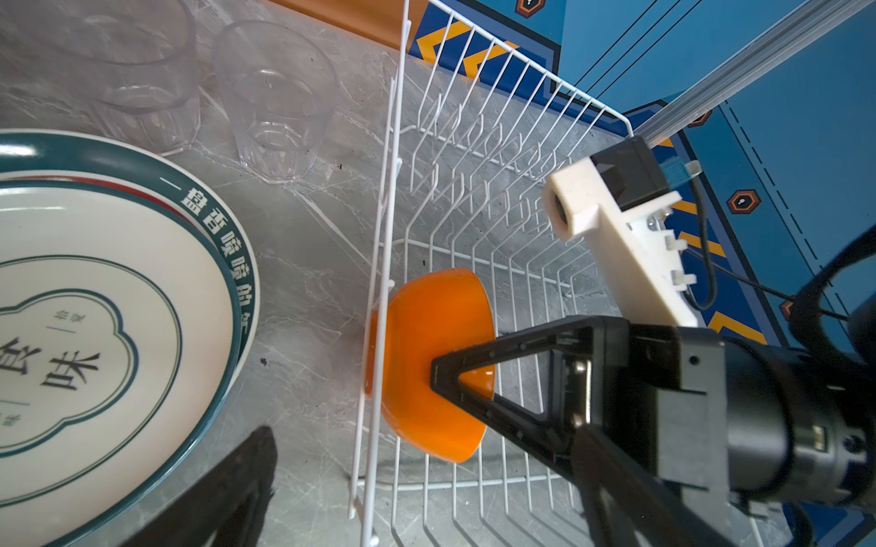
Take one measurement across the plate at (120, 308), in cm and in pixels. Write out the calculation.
Physical size ~ 16.7 cm
Edges: (120, 192), (120, 511)
Size in the image = 511 - 192 = 319 px
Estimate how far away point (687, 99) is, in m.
0.633
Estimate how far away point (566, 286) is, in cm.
42.5
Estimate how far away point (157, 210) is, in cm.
19.9
